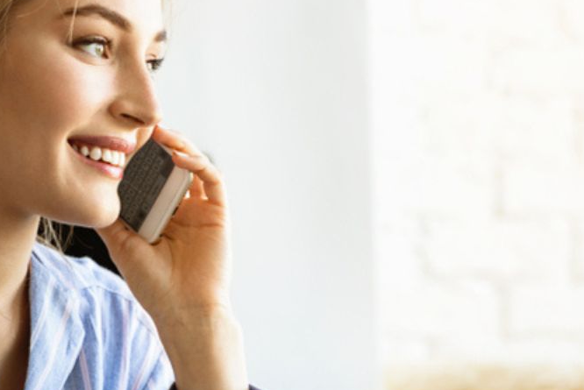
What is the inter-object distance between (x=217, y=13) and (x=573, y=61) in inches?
33.1

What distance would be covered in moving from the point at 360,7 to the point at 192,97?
32cm

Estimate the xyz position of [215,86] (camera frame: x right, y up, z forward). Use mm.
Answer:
(-118, 166, 2424)

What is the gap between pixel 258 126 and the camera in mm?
2441

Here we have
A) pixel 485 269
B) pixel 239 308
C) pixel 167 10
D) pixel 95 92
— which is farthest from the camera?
pixel 485 269

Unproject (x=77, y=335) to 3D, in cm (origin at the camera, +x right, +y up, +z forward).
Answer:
(-19, -12, 138)

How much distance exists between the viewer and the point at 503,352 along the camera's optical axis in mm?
2844

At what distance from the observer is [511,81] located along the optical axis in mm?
2948

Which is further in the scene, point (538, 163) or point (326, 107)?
point (538, 163)

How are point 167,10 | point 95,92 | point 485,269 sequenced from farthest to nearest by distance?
point 485,269, point 167,10, point 95,92

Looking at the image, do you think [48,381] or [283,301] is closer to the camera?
[48,381]

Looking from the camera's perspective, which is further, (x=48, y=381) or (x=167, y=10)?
(x=167, y=10)

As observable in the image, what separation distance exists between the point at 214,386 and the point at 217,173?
236 millimetres

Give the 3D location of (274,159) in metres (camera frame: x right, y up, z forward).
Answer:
(-0.03, 0.05, 2.44)

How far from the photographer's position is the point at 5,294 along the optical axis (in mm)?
1364

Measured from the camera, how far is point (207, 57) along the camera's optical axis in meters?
2.42

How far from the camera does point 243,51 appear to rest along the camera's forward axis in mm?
2444

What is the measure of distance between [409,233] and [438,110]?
23 cm

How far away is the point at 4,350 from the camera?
4.42 ft

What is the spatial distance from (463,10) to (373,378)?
0.81 metres

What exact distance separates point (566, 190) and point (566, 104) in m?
0.16

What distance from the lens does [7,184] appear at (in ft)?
4.30

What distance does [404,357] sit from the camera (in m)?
2.79
